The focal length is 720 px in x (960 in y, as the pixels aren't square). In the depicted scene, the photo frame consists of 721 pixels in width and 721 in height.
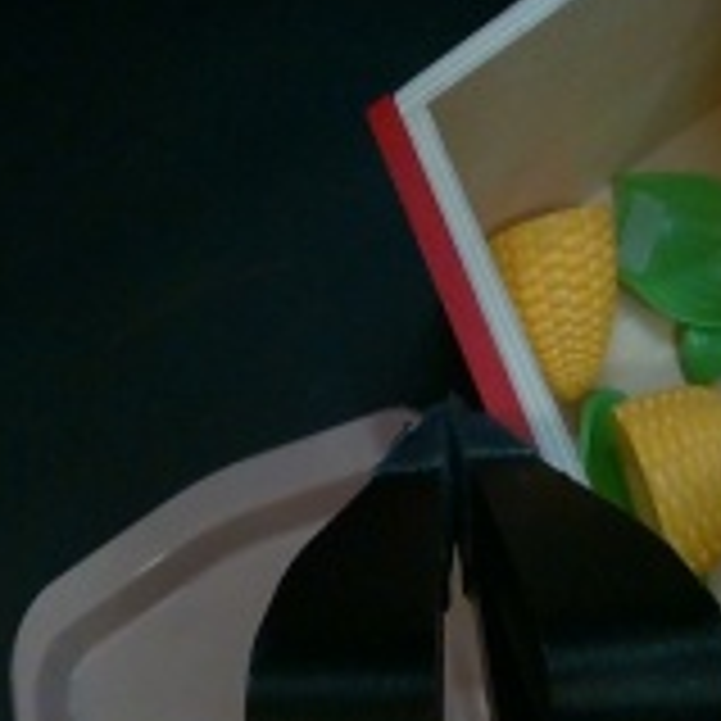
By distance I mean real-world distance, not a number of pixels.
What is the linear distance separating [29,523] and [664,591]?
9.71 inches

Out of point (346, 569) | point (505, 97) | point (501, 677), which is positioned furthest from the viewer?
point (505, 97)

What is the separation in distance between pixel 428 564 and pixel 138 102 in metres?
0.25

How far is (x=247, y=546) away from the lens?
0.24m

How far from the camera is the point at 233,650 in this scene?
238 mm

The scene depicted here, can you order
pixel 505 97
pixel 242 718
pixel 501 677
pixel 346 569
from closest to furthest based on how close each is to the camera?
1. pixel 346 569
2. pixel 501 677
3. pixel 505 97
4. pixel 242 718

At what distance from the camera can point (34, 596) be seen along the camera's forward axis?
0.26 meters

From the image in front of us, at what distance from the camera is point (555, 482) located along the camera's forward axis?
103 mm

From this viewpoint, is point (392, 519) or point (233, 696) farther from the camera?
point (233, 696)

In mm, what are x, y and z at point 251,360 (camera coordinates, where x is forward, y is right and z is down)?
(257, -38, 0)

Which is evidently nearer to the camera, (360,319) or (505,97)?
(505,97)

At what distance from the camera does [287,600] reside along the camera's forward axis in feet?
0.27

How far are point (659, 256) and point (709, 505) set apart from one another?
0.06 meters

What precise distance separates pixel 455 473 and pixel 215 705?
15.2cm

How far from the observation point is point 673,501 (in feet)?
0.56

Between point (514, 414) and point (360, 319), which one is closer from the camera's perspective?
point (514, 414)

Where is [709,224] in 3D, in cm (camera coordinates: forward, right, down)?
(20.6, 10.5, -3.1)

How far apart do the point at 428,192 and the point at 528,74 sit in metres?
0.04

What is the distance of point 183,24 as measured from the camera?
0.30m

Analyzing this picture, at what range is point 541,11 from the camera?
0.15m

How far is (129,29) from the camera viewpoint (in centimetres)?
30.3

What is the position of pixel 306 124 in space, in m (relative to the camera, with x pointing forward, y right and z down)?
(0.271, -0.020, -0.066)

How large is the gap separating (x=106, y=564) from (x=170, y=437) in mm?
38
